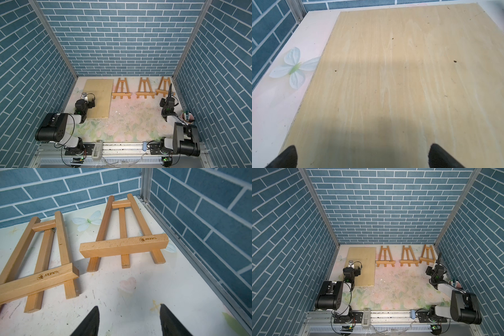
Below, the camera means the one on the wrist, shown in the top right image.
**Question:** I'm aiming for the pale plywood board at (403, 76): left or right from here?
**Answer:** right

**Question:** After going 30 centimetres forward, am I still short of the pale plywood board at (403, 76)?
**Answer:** No

